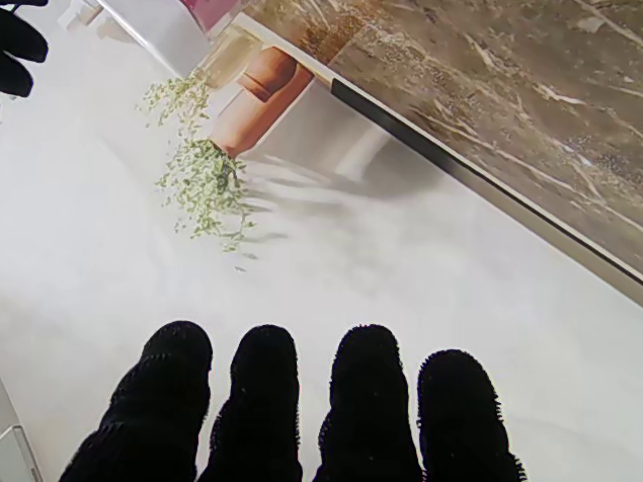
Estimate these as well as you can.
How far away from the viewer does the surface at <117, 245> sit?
Approximately 29.8in.
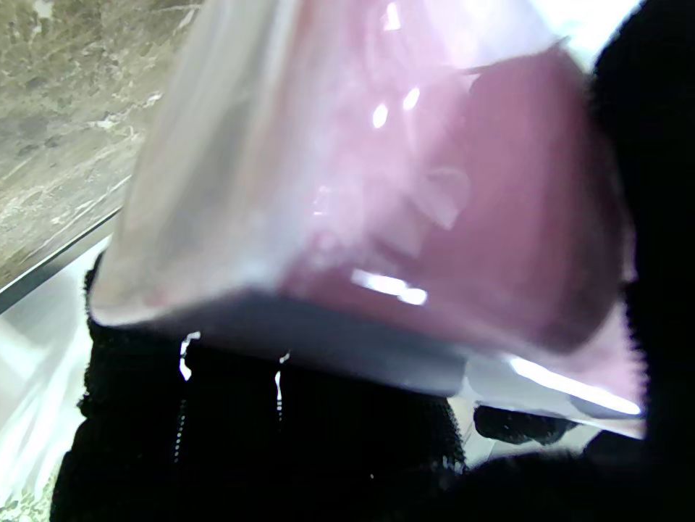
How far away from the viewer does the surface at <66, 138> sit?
Approximately 10.1in.
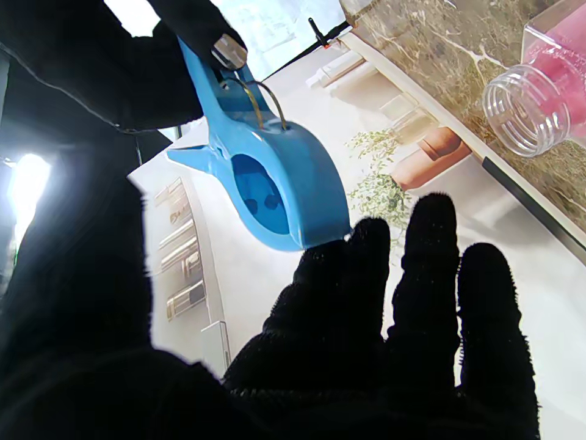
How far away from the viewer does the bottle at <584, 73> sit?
Approximately 5.8in.
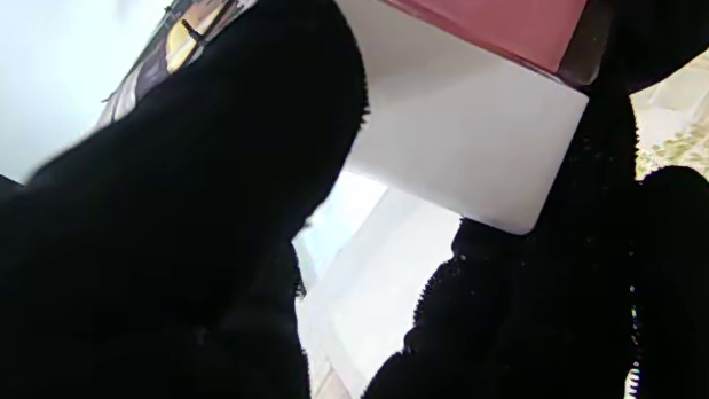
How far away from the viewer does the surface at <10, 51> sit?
Approximately 128.3in.
